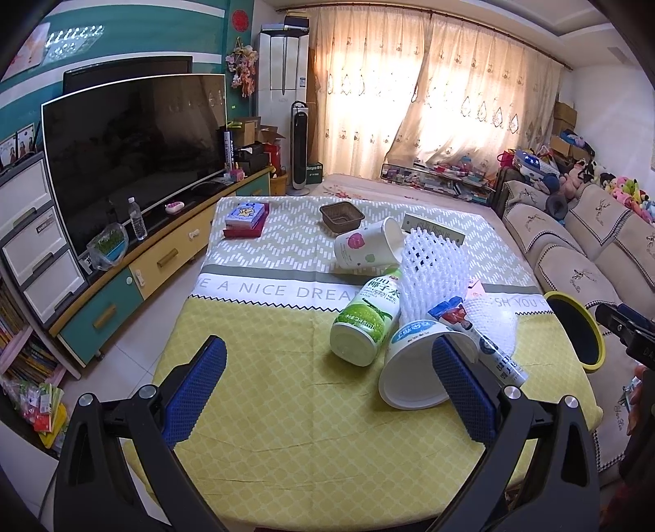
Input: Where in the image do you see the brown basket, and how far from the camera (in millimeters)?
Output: <342, 217>, 466mm
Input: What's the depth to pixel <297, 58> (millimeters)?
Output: 1847
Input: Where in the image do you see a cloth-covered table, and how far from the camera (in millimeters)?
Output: <262, 393>, 217mm
